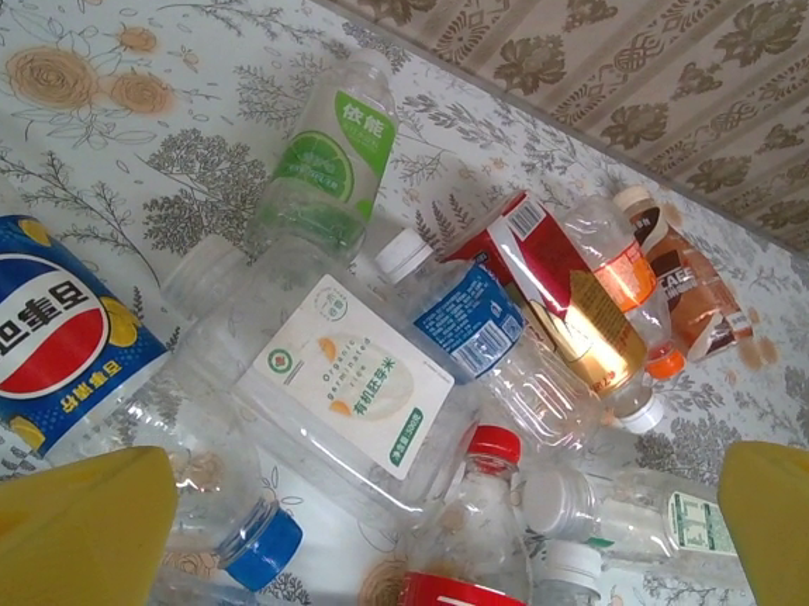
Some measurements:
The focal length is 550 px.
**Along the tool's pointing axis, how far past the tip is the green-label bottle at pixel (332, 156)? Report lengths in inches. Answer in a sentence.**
Along where the gripper points, the separation between its tips and the green-label bottle at pixel (332, 156) is 8.8 inches.

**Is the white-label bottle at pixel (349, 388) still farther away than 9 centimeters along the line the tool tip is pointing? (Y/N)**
Y.

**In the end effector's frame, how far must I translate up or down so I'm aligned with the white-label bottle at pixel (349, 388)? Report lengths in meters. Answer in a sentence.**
The gripper's vertical error to the white-label bottle at pixel (349, 388), expressed in its own frame, is 0.089 meters down.

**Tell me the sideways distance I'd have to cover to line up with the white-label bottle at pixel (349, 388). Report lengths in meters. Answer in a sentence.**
The TCP must translate sideways to align with the white-label bottle at pixel (349, 388), by 0.042 meters left.

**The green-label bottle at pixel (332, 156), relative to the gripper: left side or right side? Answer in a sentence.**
Relative to the end effector, the green-label bottle at pixel (332, 156) falls on the left.

